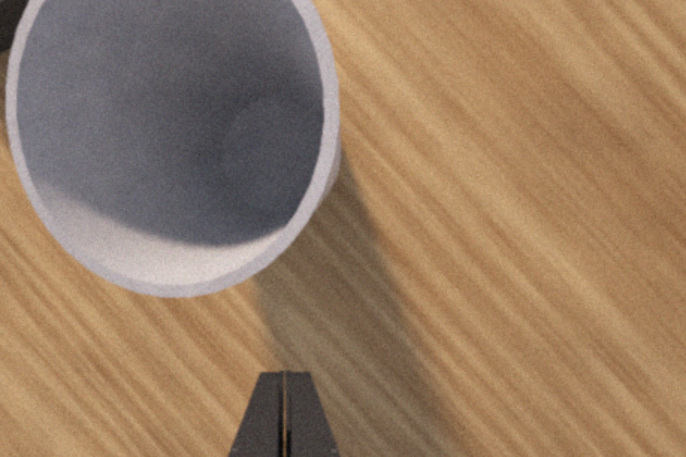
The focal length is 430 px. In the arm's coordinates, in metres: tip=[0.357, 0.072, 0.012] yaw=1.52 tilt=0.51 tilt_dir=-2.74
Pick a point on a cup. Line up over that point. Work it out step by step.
Cup: at (172, 103)
Where the gripper would land: (329, 306)
Gap right in the picture ≈ -0.051 m
Gap up in the picture ≈ 0.084 m
Picture right, in the arm's axes = (cos(yaw), sin(yaw)) = (cos(1.52), sin(1.52)) = (0.051, 0.999)
Picture up, in the arm's axes = (-sin(yaw), cos(yaw)) = (-0.999, 0.051)
Move = gap right × picture right + gap up × picture up = -0.051 × (0.051, 0.999) + 0.084 × (-0.999, 0.051) = (-0.087, -0.047) m
Target = tip + move = (0.357, 0.072) + (-0.087, -0.047) = (0.270, 0.025) m
Distance to move = √((-0.087)² + (-0.047)²) = 0.099 m
Lined up to begin with (within 0.02 m)? 0.099 ≥ 0.02, so no
